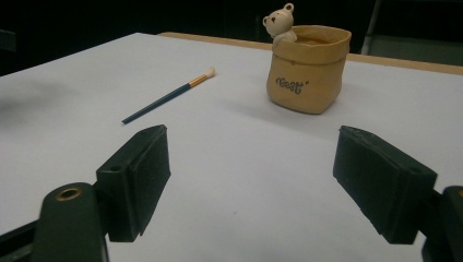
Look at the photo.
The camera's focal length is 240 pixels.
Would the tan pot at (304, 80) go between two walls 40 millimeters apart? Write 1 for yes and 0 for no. 0
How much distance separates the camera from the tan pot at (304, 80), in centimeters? 23.9 centimeters.
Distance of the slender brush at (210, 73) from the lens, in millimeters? 364 millimeters.
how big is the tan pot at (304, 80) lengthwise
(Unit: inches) 4.0 inches.
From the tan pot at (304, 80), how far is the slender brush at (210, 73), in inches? 6.6 inches.
